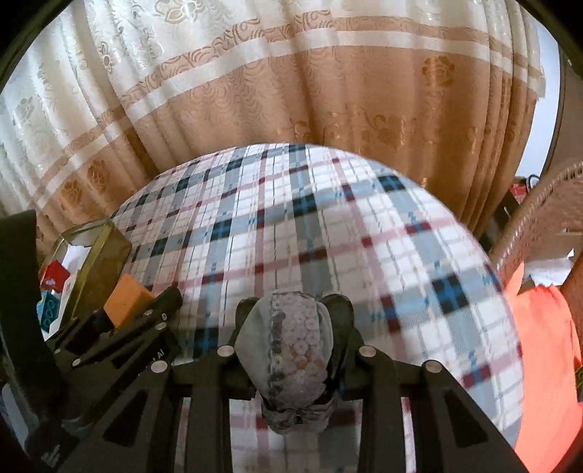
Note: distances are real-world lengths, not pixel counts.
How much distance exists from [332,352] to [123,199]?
587mm

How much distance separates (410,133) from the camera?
1.263 feet

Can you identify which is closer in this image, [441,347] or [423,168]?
[441,347]

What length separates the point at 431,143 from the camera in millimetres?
420

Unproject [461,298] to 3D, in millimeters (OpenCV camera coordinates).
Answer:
(102, 30, 107)

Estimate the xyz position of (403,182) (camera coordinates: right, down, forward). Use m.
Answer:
(0.098, -0.060, 0.176)

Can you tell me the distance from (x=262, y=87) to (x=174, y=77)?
0.144 meters

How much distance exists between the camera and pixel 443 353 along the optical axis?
93 mm

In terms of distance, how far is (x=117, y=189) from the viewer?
15.85 inches

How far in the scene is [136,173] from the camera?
36.0 centimetres

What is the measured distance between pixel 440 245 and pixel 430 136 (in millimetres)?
442

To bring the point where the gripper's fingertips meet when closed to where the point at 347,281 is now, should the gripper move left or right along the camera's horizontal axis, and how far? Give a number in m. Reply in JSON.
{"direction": "right", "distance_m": 0.033}

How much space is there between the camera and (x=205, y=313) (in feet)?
0.504

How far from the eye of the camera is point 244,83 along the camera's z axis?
245mm

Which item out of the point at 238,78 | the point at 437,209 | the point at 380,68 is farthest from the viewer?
the point at 380,68

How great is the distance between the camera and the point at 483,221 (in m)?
0.471

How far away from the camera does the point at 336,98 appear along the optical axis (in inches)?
11.50

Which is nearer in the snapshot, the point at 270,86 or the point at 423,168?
the point at 270,86

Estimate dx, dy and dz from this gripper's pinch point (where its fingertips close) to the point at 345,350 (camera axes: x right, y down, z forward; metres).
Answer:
(0.019, 0.003, -0.049)

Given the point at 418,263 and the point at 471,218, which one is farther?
the point at 471,218

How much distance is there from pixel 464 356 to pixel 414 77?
44.7cm

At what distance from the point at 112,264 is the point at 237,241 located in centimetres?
16.3

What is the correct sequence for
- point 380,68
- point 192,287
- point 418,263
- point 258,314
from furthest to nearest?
point 380,68
point 192,287
point 418,263
point 258,314

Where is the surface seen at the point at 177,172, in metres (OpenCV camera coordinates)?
(-0.184, -0.124, 0.305)

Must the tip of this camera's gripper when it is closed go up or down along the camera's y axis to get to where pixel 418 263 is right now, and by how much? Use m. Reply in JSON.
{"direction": "up", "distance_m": 0.028}

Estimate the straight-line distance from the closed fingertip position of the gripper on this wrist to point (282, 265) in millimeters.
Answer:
43

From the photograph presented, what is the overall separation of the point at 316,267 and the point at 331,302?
6.1cm
